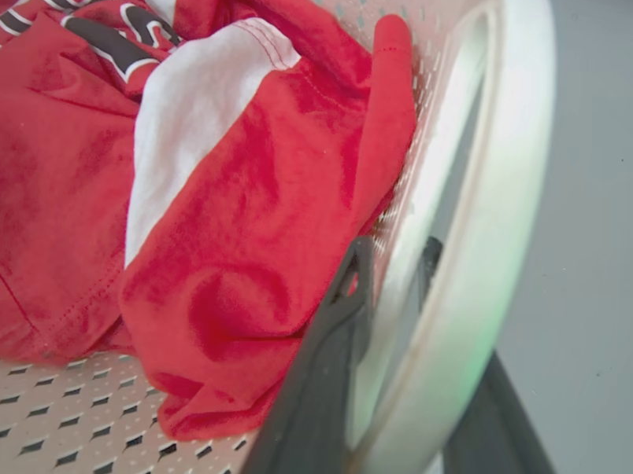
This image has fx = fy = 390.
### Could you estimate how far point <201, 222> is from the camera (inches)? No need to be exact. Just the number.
7

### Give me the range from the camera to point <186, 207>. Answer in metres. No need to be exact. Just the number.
0.18

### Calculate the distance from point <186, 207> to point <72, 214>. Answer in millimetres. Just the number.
50

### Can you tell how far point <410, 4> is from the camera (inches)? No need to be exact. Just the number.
7

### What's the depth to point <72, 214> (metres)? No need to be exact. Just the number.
0.19

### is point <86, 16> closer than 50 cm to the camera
Yes

